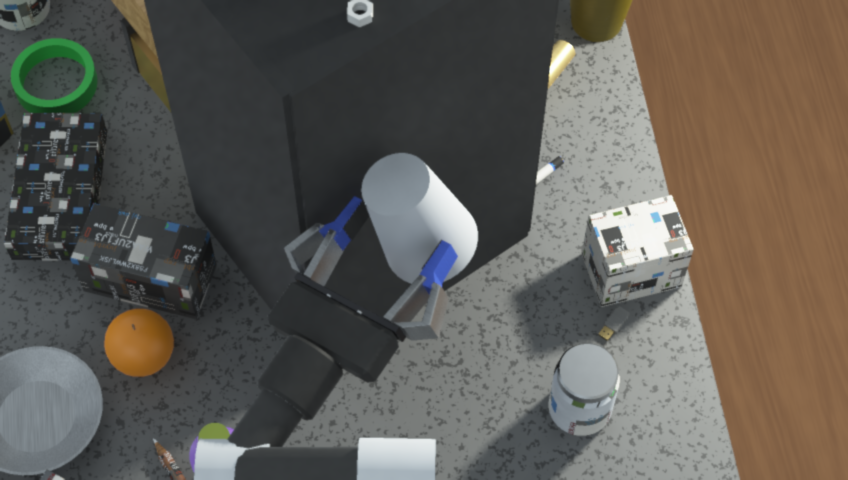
Farther one, the box seen at (636, 251) or the point at (377, 170)?
A. the point at (377, 170) B. the box seen at (636, 251)
B
How far does the camera sit from the point at (527, 209)?
A. 0.8 metres B. 1.7 metres
B
I'd like the distance from the camera to the USB stick seen at (614, 323).
A. 2.5 metres B. 5.3 metres C. 1.7 metres D. 3.7 metres
C
